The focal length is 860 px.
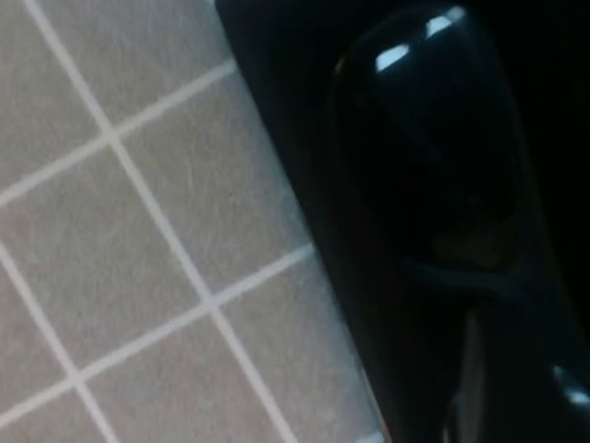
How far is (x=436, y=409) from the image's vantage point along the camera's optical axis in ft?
0.623

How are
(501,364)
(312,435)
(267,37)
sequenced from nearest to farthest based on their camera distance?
(501,364), (267,37), (312,435)

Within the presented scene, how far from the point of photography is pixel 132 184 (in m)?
0.207

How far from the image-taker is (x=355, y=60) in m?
0.184

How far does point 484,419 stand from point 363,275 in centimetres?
10.3

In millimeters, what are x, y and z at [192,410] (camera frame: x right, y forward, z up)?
(-25, 210, -46)

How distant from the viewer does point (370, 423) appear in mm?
208

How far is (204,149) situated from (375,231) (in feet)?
0.156

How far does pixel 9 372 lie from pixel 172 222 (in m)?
0.055

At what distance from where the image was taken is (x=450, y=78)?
183 millimetres

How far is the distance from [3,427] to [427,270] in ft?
0.363

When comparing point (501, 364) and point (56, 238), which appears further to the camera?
point (56, 238)

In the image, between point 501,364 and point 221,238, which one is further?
point 221,238

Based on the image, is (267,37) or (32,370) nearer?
(267,37)

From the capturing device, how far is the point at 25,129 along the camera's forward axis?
208 mm

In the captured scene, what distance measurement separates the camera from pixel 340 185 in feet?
0.613

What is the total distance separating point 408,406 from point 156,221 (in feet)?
0.239

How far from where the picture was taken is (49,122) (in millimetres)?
207

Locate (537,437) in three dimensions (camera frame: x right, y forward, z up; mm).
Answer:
(23, 83, -20)

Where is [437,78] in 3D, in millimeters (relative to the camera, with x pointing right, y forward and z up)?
(30, 183, 30)

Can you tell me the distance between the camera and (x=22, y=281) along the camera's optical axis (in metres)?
0.210

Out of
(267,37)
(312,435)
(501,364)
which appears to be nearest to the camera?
(501,364)
